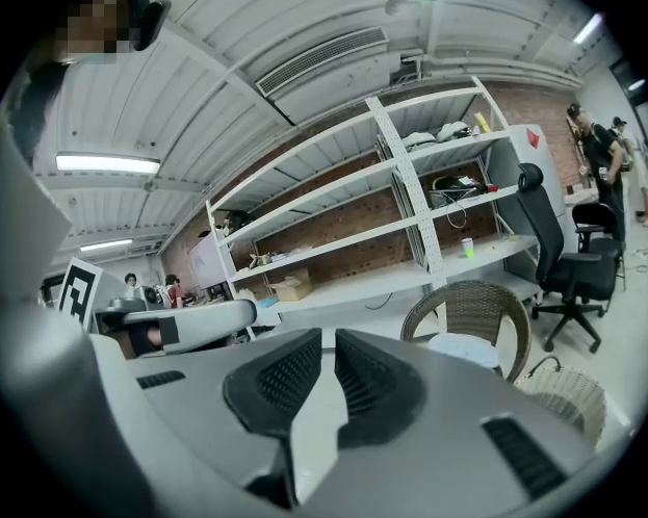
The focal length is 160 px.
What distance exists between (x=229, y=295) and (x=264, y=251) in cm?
108.9

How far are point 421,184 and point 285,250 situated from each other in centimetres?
179.9

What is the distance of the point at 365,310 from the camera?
1727 mm

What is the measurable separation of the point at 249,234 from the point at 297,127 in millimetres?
1423

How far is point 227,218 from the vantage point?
4.956ft

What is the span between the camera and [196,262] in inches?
86.44

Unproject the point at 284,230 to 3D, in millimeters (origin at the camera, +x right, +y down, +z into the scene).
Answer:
(-523, -377, 2021)

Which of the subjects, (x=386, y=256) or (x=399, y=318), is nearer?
(x=399, y=318)

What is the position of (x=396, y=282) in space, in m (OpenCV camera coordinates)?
(0.553, 0.181, 1.122)

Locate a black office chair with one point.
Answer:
[558,257]

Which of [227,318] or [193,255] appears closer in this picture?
[227,318]

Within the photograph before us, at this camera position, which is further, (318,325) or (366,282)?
(318,325)

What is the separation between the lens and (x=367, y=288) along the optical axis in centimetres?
122.4

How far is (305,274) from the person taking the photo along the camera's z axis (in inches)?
63.99

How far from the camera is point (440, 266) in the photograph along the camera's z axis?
3.030 ft

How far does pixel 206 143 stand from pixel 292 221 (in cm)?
170.4

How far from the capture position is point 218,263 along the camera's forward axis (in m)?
1.950

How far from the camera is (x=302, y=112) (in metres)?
1.387
